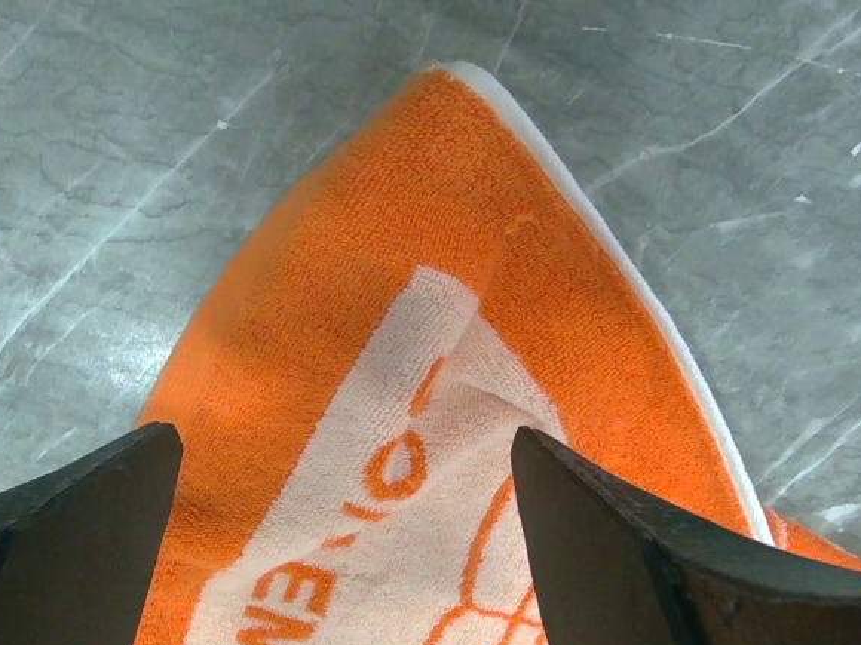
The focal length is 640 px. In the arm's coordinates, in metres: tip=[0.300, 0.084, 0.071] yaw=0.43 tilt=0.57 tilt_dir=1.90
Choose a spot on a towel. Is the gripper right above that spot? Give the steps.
Towel: at (429, 315)
Where the gripper would land: (340, 365)
Gap right in the picture ~ 0.027 m
Gap up in the picture ~ 0.016 m
Picture right, in the arm's axes = (cos(yaw), sin(yaw)) = (cos(0.43), sin(0.43)) = (0.909, 0.417)
Picture up, in the arm's axes = (-sin(yaw), cos(yaw)) = (-0.417, 0.909)
Move = gap right * picture right + gap up * picture up = 0.027 * (0.909, 0.417) + 0.016 * (-0.417, 0.909) = (0.018, 0.026) m
Goal = tip + move = (0.300, 0.084) + (0.018, 0.026) = (0.318, 0.110) m
Length of the move = sqrt(0.018**2 + 0.026**2) = 0.032 m
Lined up (within 0.02 m)? 0.032 >= 0.02, so no
